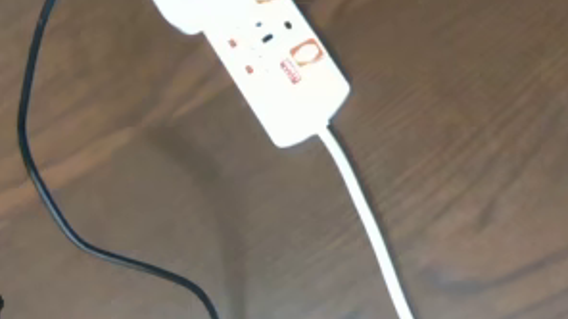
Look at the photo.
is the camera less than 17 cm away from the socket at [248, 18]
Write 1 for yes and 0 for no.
0
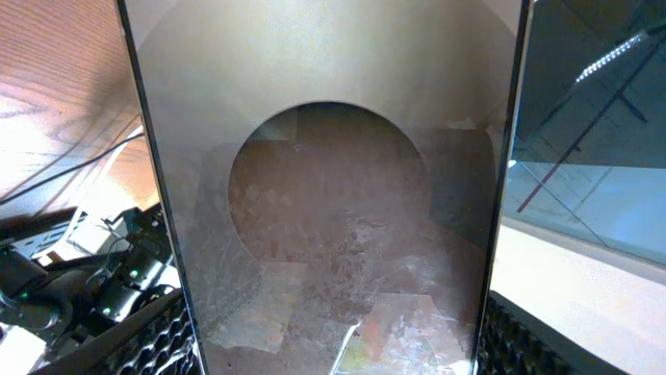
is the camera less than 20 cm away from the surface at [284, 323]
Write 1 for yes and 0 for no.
1
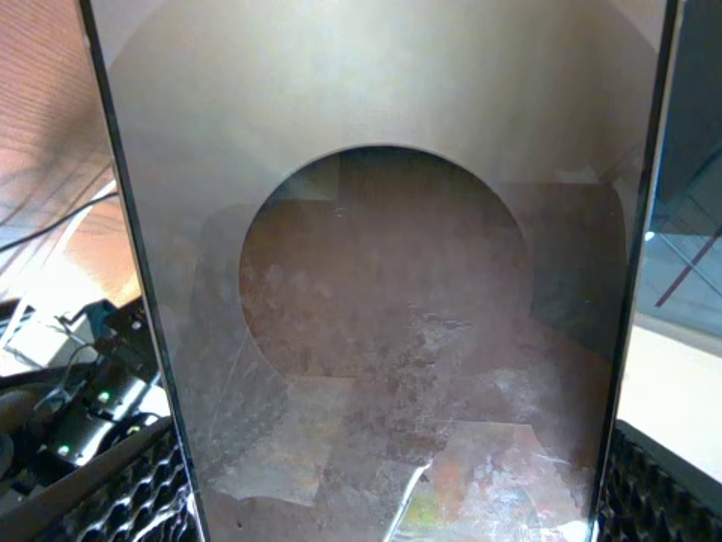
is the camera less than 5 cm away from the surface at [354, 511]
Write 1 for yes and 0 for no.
0
